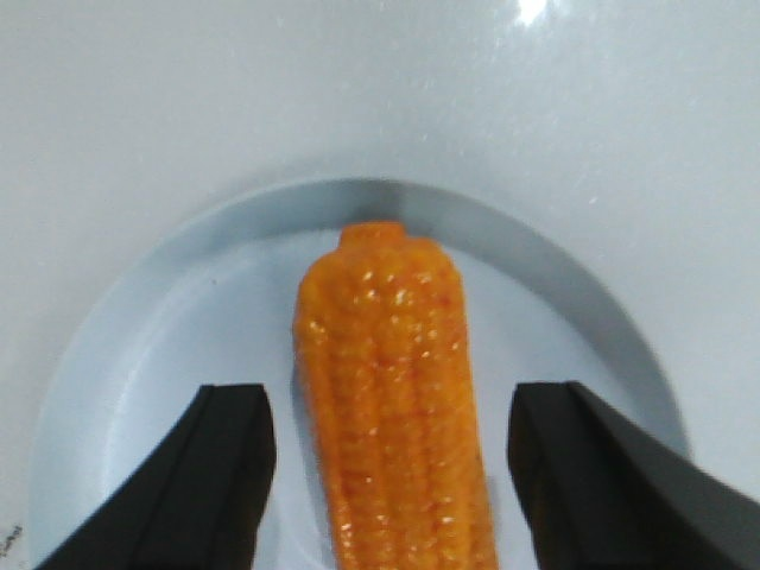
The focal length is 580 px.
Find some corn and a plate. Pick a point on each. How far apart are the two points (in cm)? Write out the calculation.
Corn: at (378, 325), depth ≈ 13.2 cm
Plate: at (198, 315), depth ≈ 17.6 cm
Gap across the image ≈ 5.4 cm
Depth gap = 17.6 - 13.2 = 4.4 cm
Total distance = √(gap across the image² + depth gap²) = √(5.4² + 4.4²) = 7.0 cm
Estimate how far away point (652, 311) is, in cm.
17.4
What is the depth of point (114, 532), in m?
0.074
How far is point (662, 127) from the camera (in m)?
0.175
